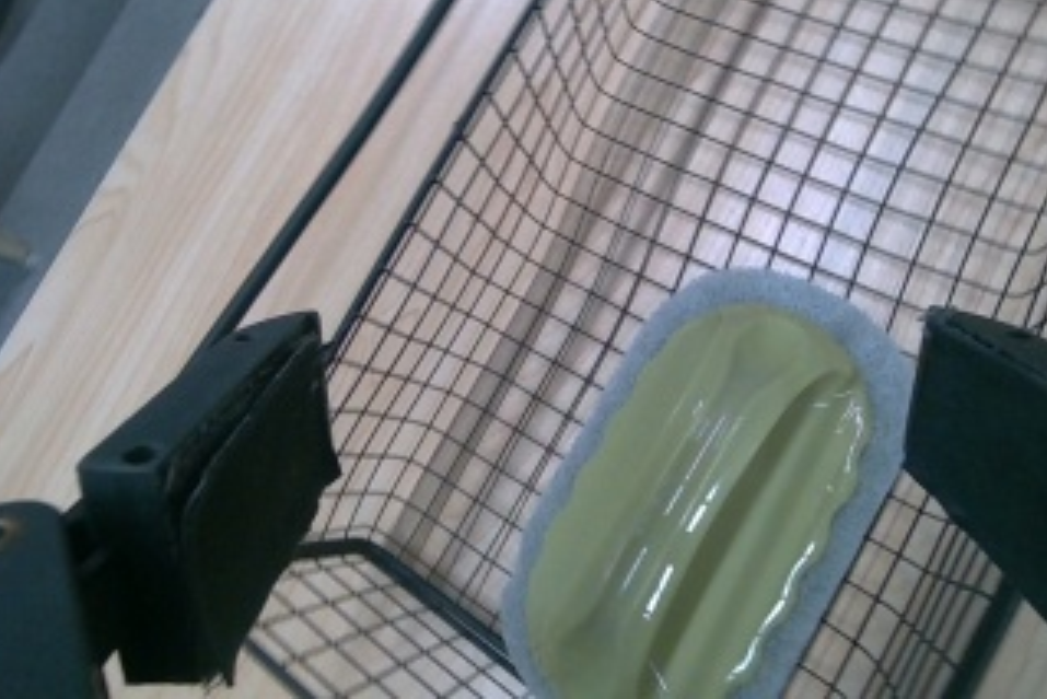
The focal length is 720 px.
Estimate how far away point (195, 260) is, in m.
0.304
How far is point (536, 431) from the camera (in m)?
0.233
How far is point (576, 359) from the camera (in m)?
0.235
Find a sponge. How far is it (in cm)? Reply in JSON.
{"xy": [704, 516], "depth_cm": 17.1}
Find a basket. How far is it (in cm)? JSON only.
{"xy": [891, 103], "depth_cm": 22.3}
